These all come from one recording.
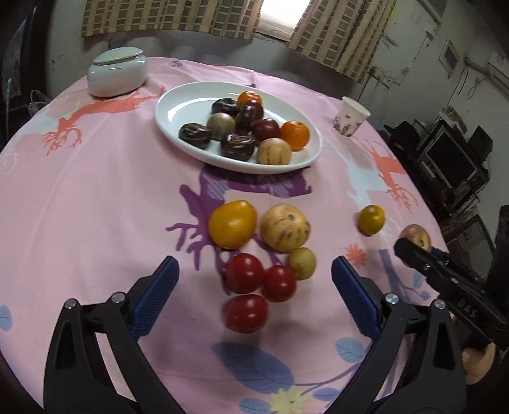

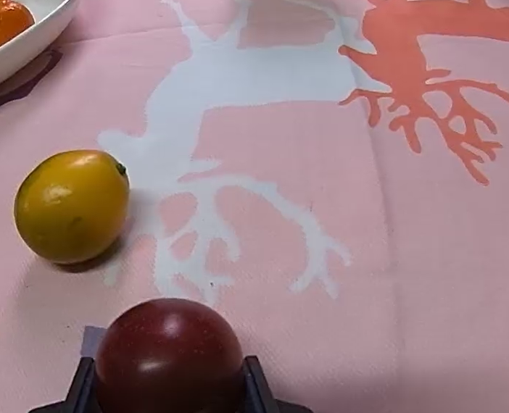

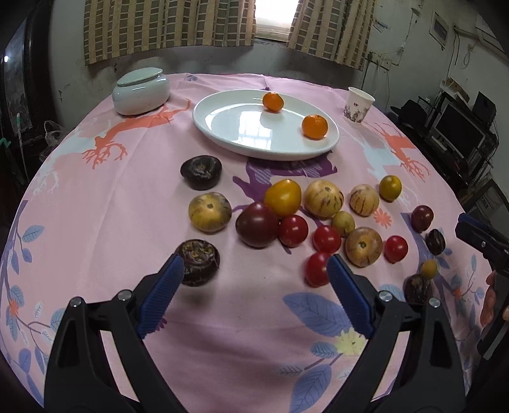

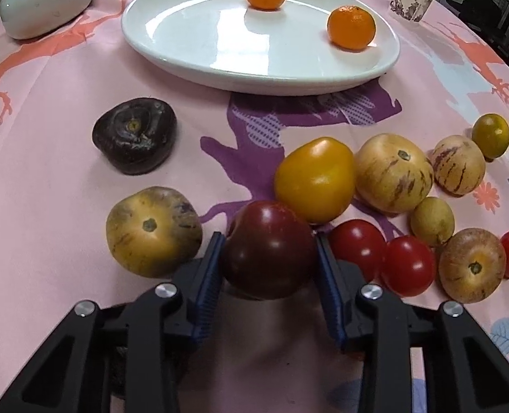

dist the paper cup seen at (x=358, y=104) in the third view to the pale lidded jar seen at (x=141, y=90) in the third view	18.7 inches
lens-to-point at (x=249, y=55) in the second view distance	9.2 inches
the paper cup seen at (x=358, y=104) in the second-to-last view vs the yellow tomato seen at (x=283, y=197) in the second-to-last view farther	the paper cup
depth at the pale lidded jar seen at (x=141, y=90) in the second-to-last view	11.8 inches
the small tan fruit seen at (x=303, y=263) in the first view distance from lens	6.2 inches
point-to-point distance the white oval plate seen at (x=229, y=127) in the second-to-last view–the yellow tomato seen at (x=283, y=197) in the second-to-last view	7.2 inches
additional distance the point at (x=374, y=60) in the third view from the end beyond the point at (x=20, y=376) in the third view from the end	4.0 inches
